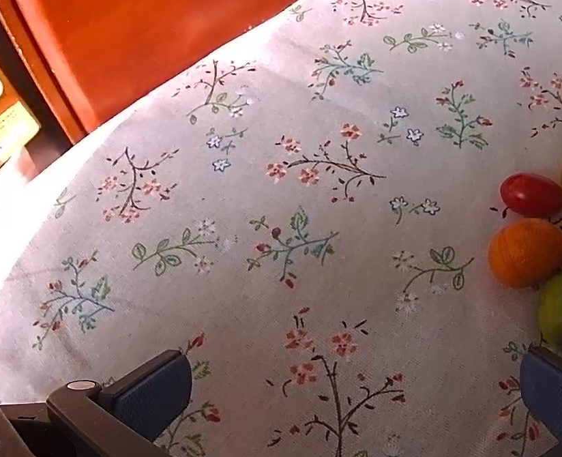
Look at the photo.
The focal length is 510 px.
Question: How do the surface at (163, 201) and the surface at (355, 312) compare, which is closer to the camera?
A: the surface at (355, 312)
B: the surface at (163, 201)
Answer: A

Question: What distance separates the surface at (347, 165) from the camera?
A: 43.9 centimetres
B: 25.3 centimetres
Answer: B

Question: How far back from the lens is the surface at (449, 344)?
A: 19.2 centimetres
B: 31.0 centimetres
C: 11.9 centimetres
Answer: A

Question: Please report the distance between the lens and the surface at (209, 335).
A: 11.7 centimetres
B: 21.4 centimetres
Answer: B

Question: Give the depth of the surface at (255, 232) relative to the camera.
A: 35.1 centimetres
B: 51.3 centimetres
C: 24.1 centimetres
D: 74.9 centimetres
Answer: C

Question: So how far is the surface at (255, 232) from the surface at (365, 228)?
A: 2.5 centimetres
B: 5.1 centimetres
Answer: B

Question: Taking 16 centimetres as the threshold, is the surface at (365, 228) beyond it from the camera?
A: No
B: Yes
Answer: B

